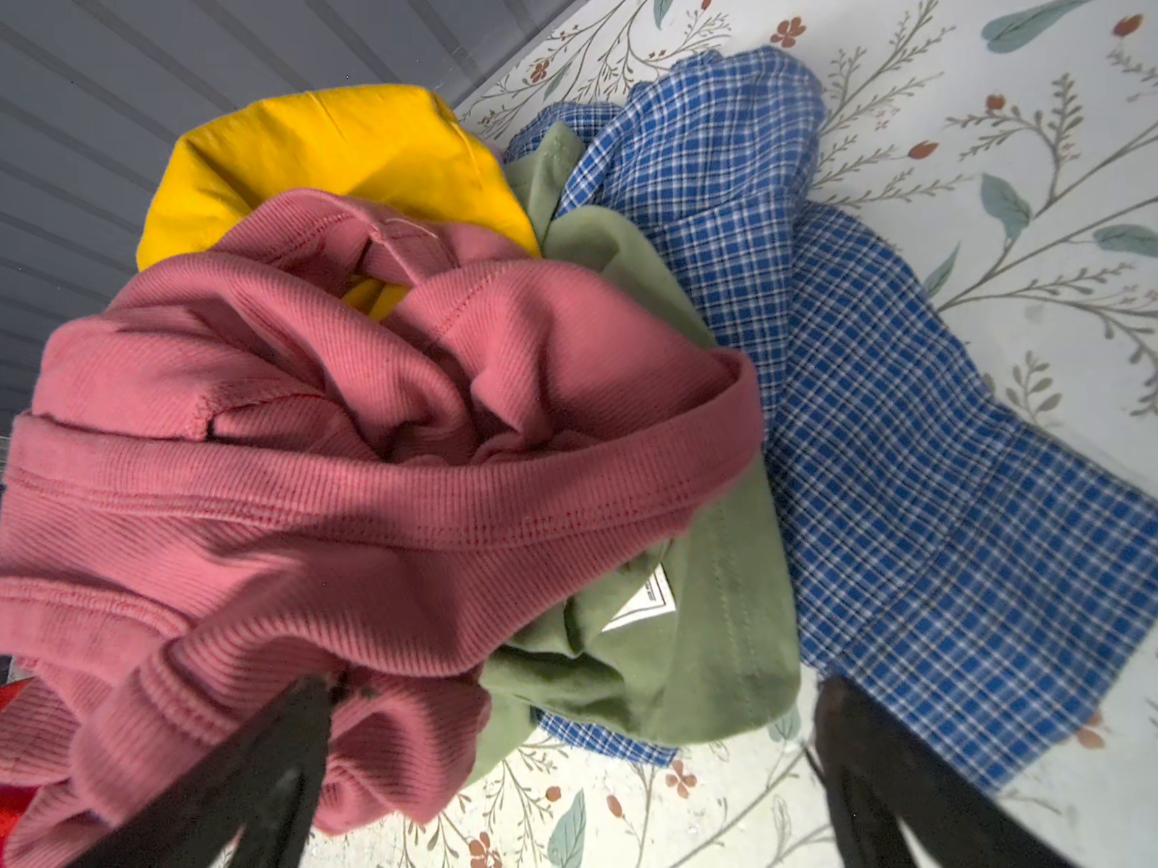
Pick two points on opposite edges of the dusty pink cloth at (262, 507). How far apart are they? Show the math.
Actual size ≈ 17.9 cm
Endpoints: (62, 328), (488, 709)
Size in the image = √((488 - 62)² + (709 - 328)²) = 572 px
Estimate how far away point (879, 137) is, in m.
0.22
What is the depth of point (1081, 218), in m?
0.17
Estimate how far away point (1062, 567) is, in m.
0.15
